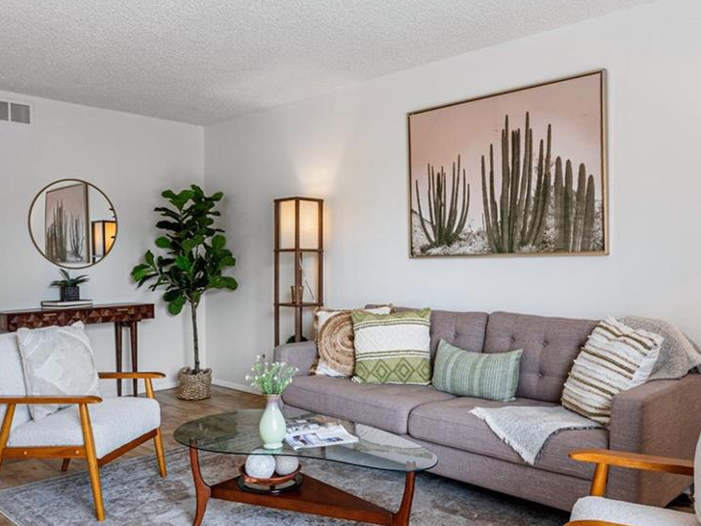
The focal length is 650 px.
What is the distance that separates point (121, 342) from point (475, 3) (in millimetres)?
3989

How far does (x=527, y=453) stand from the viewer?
116 inches

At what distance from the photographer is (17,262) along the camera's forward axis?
5214mm

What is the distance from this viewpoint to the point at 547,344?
363 centimetres

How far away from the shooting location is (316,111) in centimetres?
538

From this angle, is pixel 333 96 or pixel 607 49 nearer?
pixel 607 49

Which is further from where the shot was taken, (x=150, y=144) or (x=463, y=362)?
(x=150, y=144)

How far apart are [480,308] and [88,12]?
293 cm

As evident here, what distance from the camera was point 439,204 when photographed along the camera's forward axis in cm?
451

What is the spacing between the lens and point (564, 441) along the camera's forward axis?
9.48 feet

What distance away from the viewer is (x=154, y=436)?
3.51 metres

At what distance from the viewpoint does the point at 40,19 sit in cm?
363

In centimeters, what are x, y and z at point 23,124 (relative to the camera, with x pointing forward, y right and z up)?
(525, -267, 112)

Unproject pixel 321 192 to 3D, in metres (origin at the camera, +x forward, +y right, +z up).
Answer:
(5.38, -0.26, 0.58)

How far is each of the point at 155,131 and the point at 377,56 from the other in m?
2.65

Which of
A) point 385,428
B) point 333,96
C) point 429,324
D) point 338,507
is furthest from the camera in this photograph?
point 333,96

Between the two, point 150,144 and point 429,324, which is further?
point 150,144

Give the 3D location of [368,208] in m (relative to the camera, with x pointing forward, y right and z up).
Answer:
(5.00, 0.12, 0.41)

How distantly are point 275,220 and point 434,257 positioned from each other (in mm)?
1530

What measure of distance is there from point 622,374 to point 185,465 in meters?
2.41

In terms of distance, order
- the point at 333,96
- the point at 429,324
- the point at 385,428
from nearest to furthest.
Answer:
the point at 385,428
the point at 429,324
the point at 333,96

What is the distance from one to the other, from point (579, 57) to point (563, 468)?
2317 mm

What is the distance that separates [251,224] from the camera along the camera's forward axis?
598 cm
